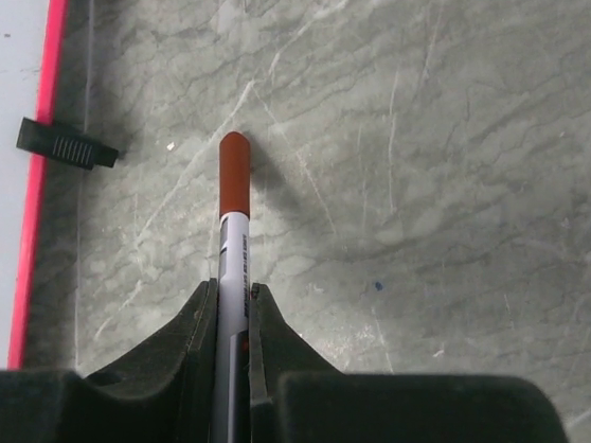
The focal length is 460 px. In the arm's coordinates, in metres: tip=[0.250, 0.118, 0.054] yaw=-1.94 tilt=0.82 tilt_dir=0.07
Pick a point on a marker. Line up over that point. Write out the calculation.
Marker: pixel (232, 183)
Going straight down, the gripper lands at: (287, 264)
Offset right in the picture ~ -0.012 m
Offset up in the picture ~ 0.034 m
Picture right, in the arm's axes = (cos(yaw), sin(yaw)) = (cos(-1.94), sin(-1.94)) = (-0.361, -0.933)
Picture up, in the arm's axes = (-sin(yaw), cos(yaw)) = (0.933, -0.361)
Move = offset right * picture right + offset up * picture up = -0.012 * (-0.361, -0.933) + 0.034 * (0.933, -0.361) = (0.036, -0.001) m
New position = tip + move = (0.250, 0.118) + (0.036, -0.001) = (0.286, 0.117) m
Distance to move = sqrt(0.036**2 + (-0.001)**2) = 0.036 m
Already lined up (within 0.02 m)? 0.036 >= 0.02, so no
